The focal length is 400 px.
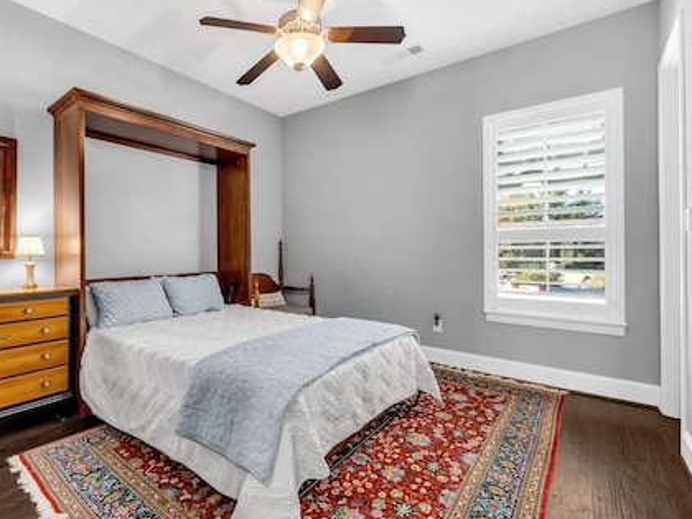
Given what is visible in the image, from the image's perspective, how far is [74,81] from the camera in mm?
2861

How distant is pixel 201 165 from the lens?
4.11 meters

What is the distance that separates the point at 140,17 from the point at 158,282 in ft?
6.89

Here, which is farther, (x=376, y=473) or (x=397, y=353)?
(x=397, y=353)

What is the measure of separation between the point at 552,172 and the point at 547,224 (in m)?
0.43

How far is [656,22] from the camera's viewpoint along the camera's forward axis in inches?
130

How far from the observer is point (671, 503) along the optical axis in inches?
85.3

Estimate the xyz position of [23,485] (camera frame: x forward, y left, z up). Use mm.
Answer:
(1750, 1599, -1124)

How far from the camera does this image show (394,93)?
4.32 meters

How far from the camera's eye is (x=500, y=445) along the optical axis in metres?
2.58

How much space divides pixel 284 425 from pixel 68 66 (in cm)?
317

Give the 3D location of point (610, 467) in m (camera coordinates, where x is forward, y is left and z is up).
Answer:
(2.45, -1.36, -1.10)

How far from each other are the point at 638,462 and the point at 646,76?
8.64ft

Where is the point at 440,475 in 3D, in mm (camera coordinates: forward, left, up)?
(2209, -452, -1108)

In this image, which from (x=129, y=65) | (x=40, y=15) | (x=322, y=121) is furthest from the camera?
(x=322, y=121)

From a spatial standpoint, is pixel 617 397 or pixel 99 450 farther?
pixel 617 397

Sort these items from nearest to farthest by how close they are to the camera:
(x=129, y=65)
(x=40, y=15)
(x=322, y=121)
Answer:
(x=40, y=15) → (x=129, y=65) → (x=322, y=121)

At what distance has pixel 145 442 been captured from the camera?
2145mm

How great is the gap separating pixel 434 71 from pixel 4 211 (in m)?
3.95

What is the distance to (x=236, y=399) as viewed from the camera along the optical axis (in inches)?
70.7

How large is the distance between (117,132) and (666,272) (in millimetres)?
4281

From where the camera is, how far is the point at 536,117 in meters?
3.70

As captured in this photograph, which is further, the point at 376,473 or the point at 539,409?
the point at 539,409
